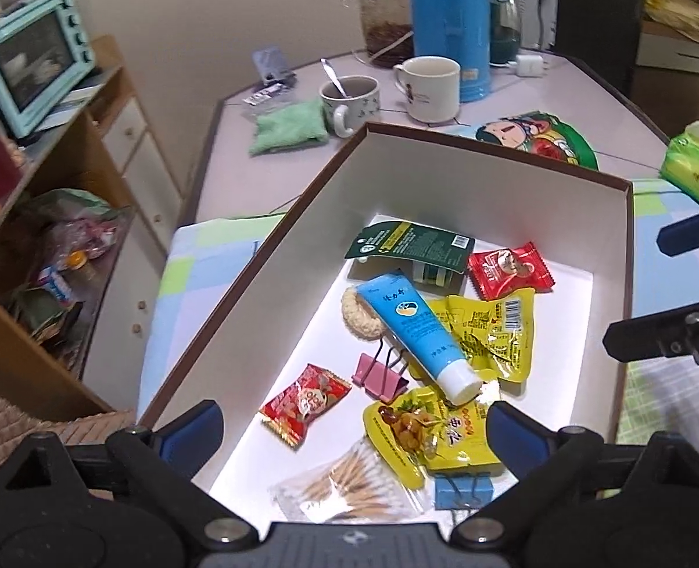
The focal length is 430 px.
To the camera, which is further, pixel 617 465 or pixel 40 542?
pixel 617 465

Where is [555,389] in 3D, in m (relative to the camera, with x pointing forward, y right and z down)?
(0.319, 0.168, 0.085)

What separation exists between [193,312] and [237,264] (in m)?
0.073

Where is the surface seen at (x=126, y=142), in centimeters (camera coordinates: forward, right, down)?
(111.3, -65.8, -42.2)

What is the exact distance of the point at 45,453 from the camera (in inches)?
2.83

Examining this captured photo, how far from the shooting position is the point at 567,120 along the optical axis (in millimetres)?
592

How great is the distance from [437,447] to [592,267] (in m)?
0.242

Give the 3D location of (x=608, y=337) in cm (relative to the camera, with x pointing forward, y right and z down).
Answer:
(15.9, 10.9, 2.2)

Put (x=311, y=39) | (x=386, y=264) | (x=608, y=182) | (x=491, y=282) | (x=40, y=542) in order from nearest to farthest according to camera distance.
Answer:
1. (x=40, y=542)
2. (x=608, y=182)
3. (x=491, y=282)
4. (x=386, y=264)
5. (x=311, y=39)

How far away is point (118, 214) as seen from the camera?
1.071 metres

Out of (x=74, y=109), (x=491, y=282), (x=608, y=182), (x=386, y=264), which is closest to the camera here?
(x=608, y=182)

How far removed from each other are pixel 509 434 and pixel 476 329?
0.233 meters

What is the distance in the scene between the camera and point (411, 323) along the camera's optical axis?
341mm

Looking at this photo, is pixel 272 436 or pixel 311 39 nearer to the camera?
pixel 272 436

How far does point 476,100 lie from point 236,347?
22.57 inches

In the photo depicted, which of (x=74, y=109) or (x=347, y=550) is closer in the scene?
(x=347, y=550)

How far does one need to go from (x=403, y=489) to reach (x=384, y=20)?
30.31 inches

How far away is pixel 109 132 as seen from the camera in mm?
1022

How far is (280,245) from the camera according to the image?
31.3 cm

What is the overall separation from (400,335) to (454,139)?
0.572 ft

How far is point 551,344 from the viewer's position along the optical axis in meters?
0.345

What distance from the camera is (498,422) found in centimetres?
12.3

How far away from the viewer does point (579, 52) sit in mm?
892
